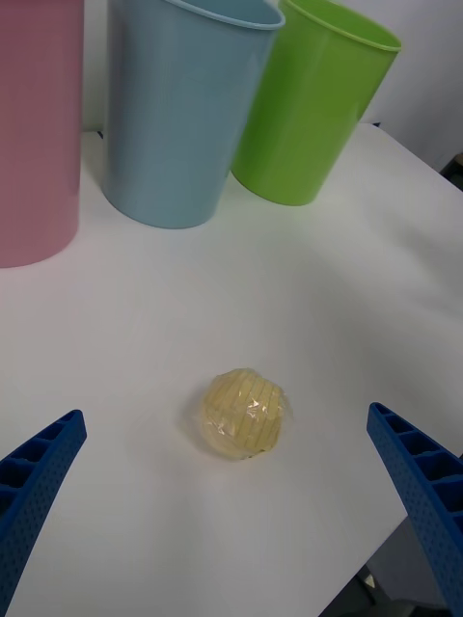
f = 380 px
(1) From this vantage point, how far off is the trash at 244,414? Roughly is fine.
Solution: 11 in from the camera.
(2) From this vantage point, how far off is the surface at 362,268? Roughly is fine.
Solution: 21 in from the camera.
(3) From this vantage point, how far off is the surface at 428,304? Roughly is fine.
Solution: 21 in from the camera.
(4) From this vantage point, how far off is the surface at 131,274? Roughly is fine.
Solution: 16 in from the camera.
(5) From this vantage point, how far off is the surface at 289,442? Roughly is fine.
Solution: 13 in from the camera.
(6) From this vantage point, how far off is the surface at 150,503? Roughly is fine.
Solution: 11 in from the camera.
